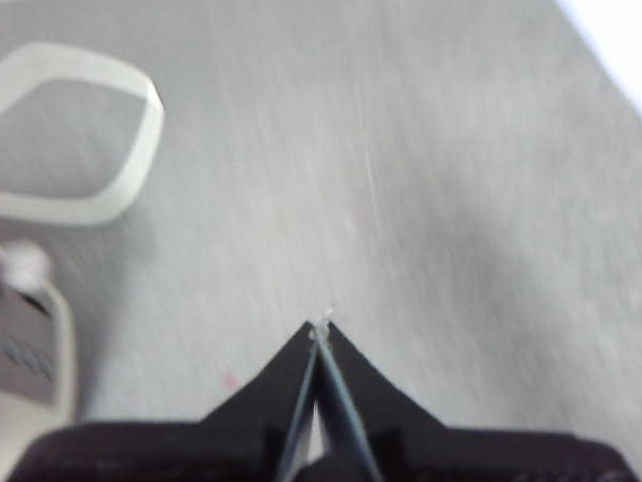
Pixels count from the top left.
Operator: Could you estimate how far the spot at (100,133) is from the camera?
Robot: approximately 49.8 cm
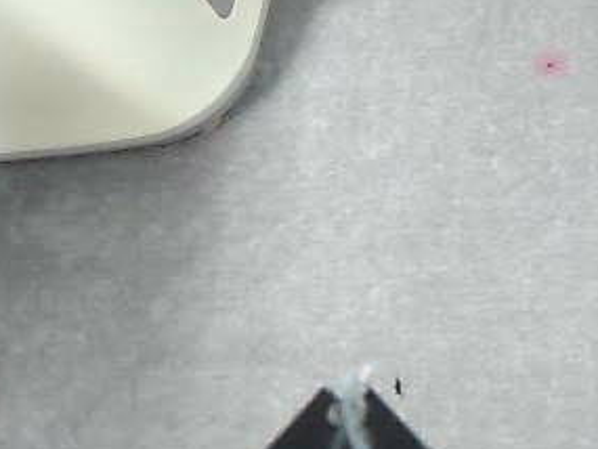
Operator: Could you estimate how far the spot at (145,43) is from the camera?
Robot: approximately 32.9 cm
